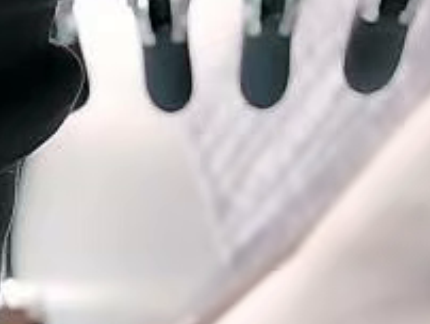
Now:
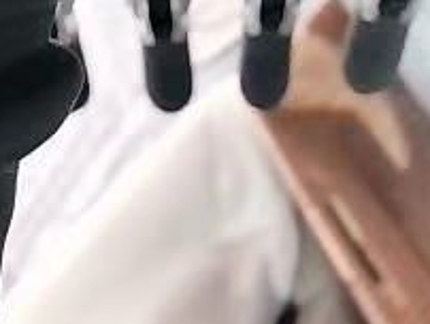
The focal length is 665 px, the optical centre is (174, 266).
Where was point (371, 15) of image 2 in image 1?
on the gripper
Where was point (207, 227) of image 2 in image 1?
out of view
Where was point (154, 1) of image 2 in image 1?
on the gripper
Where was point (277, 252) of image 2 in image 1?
out of view
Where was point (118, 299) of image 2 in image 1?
out of view
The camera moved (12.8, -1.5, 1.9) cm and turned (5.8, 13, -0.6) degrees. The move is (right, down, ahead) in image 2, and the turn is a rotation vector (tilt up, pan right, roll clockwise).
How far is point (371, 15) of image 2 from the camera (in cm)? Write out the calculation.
In image 1: it moves with the camera, so can't triangulate
Depth by eye ≈ 14.8 cm
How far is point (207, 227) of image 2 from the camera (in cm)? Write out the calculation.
In image 1: out of view, so can't triangulate
Depth by eye ≈ 46.8 cm
